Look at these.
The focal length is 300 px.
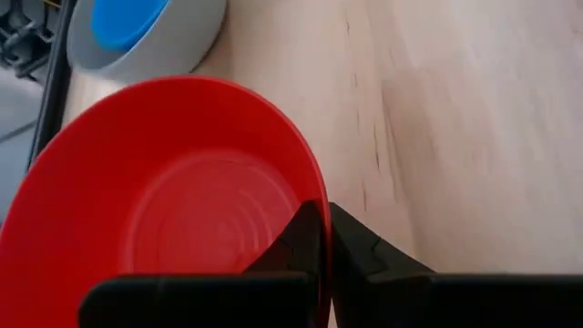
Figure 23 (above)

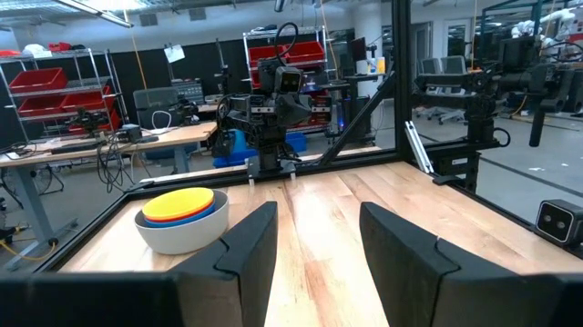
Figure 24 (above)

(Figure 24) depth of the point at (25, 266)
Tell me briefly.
Close to 89.5 inches.
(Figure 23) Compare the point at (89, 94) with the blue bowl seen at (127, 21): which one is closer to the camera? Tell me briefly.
The blue bowl seen at (127, 21) is nearer the lens.
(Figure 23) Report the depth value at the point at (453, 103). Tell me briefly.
6.1 inches, roughly.
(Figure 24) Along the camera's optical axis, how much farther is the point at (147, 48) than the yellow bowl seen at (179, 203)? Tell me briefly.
The point at (147, 48) is farther by 138.9 inches.
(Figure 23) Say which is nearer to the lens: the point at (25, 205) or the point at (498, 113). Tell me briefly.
That would be the point at (25, 205).
